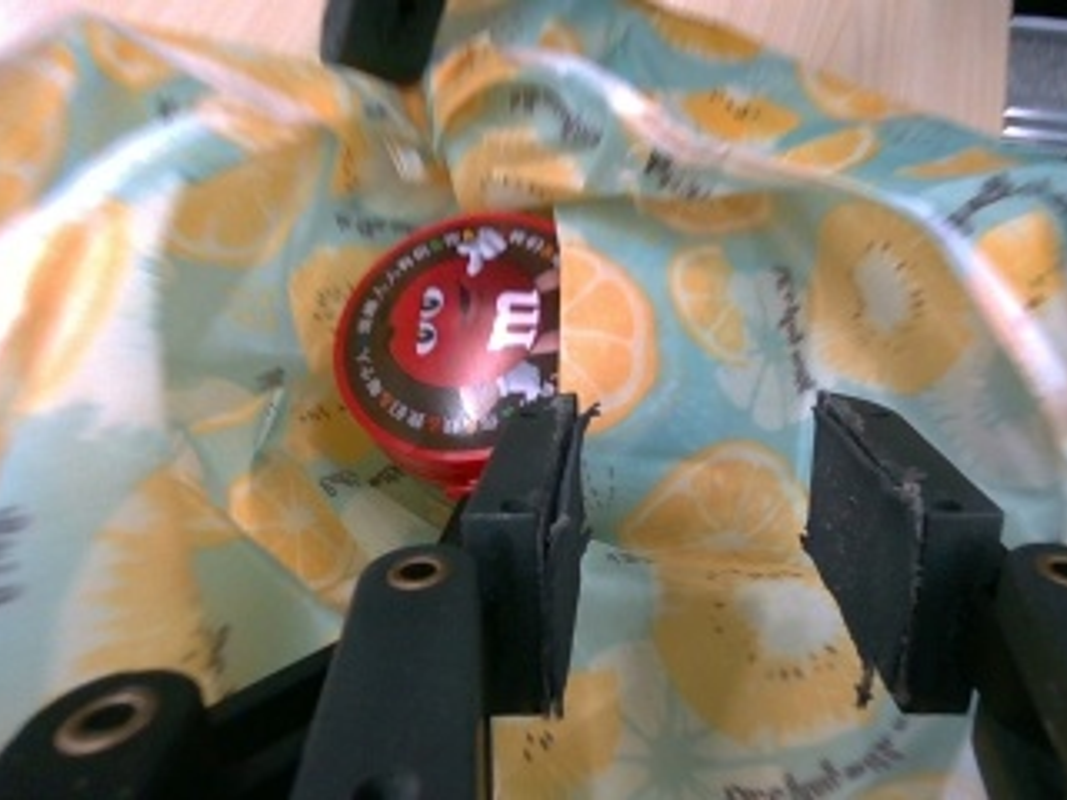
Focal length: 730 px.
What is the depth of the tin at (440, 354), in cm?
16.6
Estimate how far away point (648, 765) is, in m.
0.144
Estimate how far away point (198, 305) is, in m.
0.167
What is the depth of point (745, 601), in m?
0.149
